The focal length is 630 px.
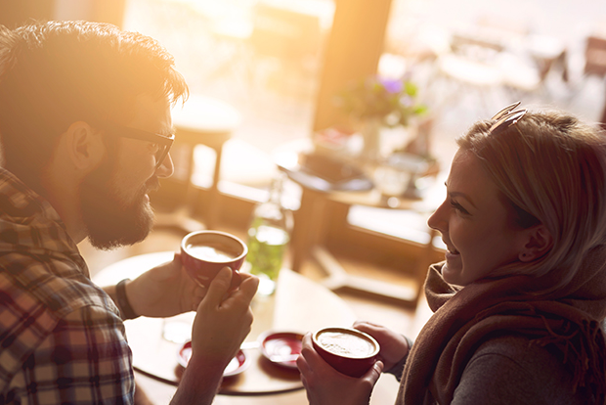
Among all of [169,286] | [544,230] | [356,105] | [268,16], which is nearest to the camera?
[544,230]

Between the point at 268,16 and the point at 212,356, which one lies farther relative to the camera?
the point at 268,16

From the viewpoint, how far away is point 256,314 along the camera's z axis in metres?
1.68

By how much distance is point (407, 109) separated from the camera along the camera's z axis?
283 centimetres

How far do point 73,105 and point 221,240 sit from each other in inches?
16.1

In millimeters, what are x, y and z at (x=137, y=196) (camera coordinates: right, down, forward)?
(-308, -12, 1180)

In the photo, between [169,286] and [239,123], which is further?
[239,123]

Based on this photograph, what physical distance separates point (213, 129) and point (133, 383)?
2.14m

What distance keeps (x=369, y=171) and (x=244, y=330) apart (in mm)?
1865

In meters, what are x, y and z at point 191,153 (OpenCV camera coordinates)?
(-0.61, -0.27, 3.46)

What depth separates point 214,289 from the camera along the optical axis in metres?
1.09

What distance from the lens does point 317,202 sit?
3.12 m

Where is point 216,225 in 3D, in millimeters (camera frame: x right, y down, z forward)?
(-484, 129, 3542)

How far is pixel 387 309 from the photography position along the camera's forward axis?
3103mm

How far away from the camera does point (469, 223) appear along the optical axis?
1021mm

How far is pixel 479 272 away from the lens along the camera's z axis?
41.5 inches

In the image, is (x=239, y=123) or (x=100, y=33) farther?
(x=239, y=123)

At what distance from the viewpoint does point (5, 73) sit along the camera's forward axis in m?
1.01

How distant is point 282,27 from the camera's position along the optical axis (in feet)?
11.2

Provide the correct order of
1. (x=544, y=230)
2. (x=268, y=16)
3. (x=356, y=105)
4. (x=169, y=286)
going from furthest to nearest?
(x=268, y=16)
(x=356, y=105)
(x=169, y=286)
(x=544, y=230)

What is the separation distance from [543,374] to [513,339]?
0.06m

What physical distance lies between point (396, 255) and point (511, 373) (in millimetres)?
2709

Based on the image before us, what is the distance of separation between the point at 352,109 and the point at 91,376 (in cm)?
214
